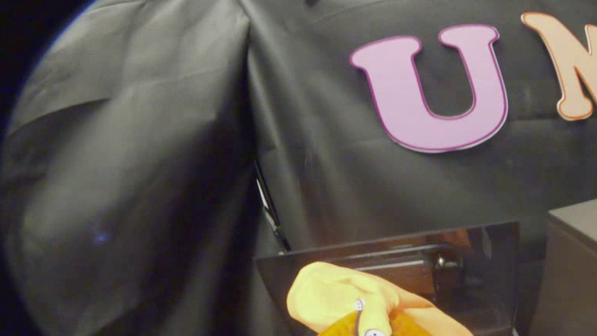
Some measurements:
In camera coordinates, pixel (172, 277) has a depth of 32.6 cm.
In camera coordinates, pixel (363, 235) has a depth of 52.9 cm.
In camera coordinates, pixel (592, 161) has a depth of 26.1 cm.
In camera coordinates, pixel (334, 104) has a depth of 53.3 cm.
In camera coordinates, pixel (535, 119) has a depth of 32.6 cm.
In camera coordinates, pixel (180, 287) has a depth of 33.0 cm.
